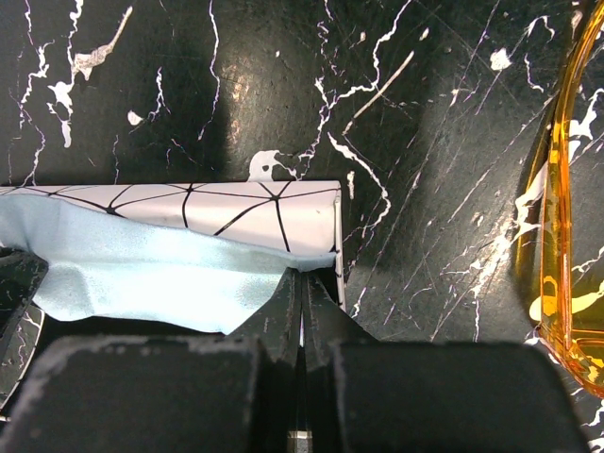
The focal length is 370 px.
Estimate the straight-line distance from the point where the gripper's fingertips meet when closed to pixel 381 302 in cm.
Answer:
4.0

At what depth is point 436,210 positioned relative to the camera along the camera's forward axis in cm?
14.4

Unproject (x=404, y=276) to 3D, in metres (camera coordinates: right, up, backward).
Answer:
(0.042, -0.020, -0.157)

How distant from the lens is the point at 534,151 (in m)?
0.13

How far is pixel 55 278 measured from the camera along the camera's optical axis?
155mm

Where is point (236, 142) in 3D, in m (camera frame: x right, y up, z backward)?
(-0.027, 0.035, -0.145)

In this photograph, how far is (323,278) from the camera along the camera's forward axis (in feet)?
0.43

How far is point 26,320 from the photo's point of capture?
0.656 feet

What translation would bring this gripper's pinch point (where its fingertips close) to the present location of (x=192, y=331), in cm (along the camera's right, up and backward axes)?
(-5.1, -2.8, -2.3)

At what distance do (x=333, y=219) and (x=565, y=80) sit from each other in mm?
89

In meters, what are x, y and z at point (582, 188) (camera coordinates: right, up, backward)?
(0.101, 0.015, -0.133)

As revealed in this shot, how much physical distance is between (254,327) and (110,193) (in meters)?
0.09

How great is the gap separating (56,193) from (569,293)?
0.19m

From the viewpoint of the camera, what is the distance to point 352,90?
0.13m

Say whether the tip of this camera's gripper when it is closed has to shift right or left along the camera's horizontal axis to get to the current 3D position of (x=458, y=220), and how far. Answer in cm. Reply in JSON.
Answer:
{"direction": "right", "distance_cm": 6.1}

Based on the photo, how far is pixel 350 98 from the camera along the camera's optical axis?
5.25 inches

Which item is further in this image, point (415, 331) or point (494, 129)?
point (415, 331)

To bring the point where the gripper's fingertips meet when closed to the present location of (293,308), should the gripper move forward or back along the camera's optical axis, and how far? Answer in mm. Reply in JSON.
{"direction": "back", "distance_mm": 45}

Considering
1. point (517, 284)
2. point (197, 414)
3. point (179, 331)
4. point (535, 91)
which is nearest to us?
point (197, 414)

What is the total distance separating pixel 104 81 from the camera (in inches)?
5.66

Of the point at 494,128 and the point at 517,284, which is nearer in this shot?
the point at 494,128

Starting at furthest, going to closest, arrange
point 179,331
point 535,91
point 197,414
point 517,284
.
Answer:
point 179,331
point 517,284
point 535,91
point 197,414

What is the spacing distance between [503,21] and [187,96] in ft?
0.37

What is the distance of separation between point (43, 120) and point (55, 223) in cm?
4.7

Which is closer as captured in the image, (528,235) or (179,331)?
(528,235)

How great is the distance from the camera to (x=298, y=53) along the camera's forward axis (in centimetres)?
13.0

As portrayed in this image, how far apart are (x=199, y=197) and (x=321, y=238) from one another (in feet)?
0.16
